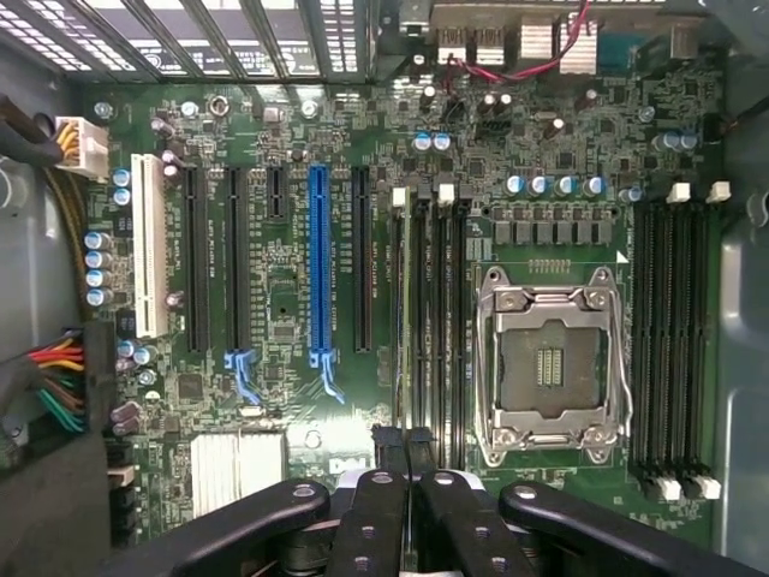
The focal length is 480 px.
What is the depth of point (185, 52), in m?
0.20
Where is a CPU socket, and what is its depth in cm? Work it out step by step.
Location: (550, 361)
Edges: (550, 286), (554, 447)
Size in pixels = √((554 − 550)² + (447 − 286)²) = 161 px
Actual size ≈ 8.2 cm
Depth = focal length × actual size ÷ size in pixels = 480 × 8.2 ÷ 161 = 24.4 cm
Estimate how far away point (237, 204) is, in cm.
22.5
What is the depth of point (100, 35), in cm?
18.6
